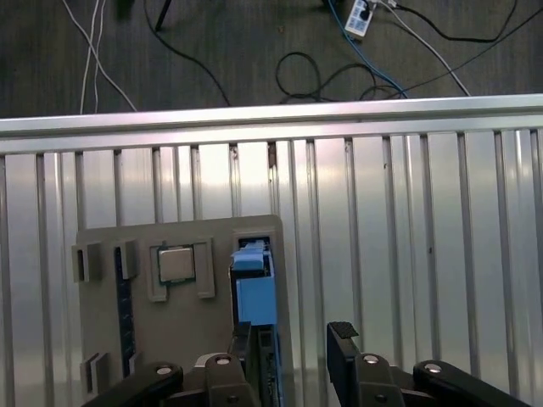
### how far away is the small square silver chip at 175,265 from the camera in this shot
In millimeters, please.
326 mm.

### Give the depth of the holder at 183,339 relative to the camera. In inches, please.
13.1 in.

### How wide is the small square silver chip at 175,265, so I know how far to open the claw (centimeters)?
3.2 cm.

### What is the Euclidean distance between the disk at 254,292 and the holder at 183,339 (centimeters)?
18.6 cm.

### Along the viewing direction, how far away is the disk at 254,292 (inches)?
7.4 in.

